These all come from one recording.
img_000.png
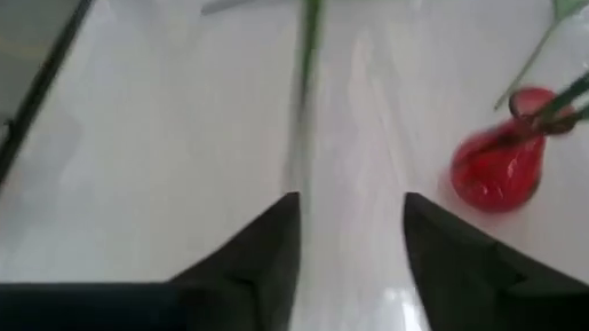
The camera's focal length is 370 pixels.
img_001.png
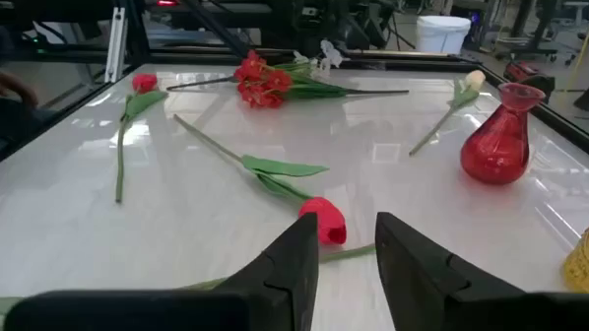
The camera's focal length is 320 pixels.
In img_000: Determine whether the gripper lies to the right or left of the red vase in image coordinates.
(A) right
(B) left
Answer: (B)
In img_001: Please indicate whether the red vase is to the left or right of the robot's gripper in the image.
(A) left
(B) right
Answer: (B)
